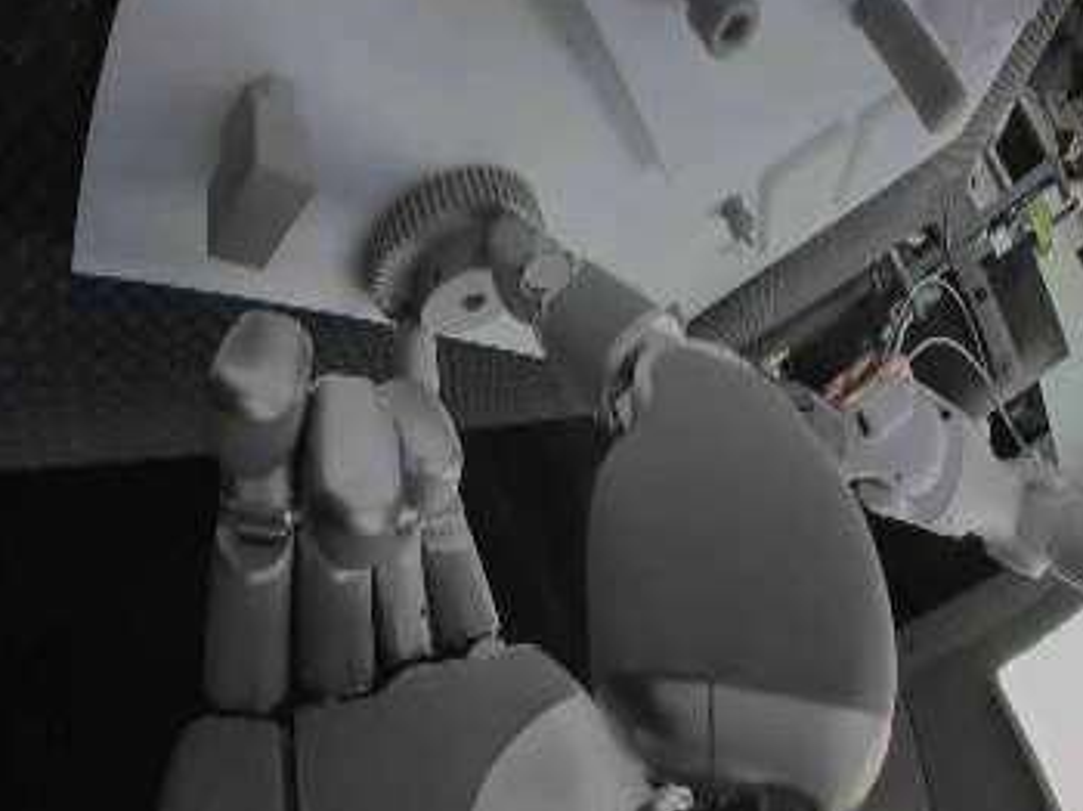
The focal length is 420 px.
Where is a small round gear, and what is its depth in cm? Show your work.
Pixel: (440, 212)
Edges: (369, 286), (515, 176)
Apparent size = √((515 - 369)² + (286 - 176)²) = 183 px
Real size ≈ 5.2 cm
Depth = focal length · real size / apparent size = 420 · 5.2 / 183 = 11.9 cm
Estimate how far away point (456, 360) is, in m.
0.230
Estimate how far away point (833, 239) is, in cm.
32.5
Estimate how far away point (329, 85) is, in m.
0.072
